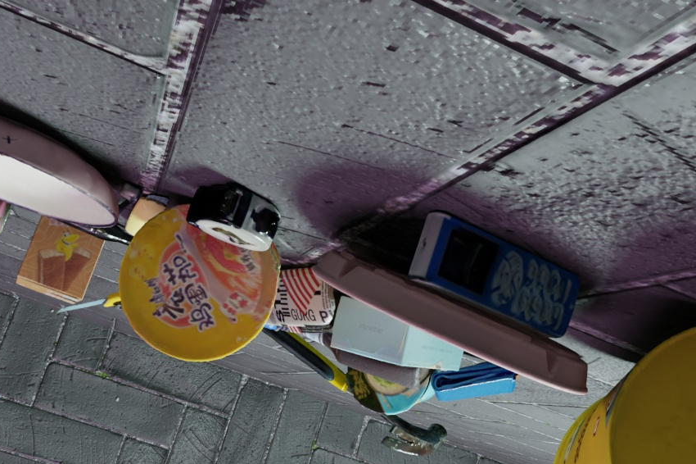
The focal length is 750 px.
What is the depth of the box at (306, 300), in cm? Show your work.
Edges: (264, 326), (338, 296)
Physical size ≈ 8.6 cm
Apparent size = √((338 − 264)² + (326 − 296)²) = 80 px
Distance from the camera = focal length × physical size / apparent size = 750 × 8.6 / 80 = 80.6 cm
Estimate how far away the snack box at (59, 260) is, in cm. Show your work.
Edges: (73, 227), (46, 295)
Physical size ≈ 8.7 cm
Apparent size = √((73 − 46)² + (295 − 227)²) = 73 px
Distance from the camera = focal length × physical size / apparent size = 750 × 8.7 / 73 = 89.4 cm
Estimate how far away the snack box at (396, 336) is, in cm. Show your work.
Edges: (333, 319), (461, 362)
Physical size ≈ 13.3 cm
Apparent size = √((461 − 333)² + (362 − 319)²) = 135 px
Distance from the camera = focal length × physical size / apparent size = 750 × 13.3 / 135 = 73.9 cm
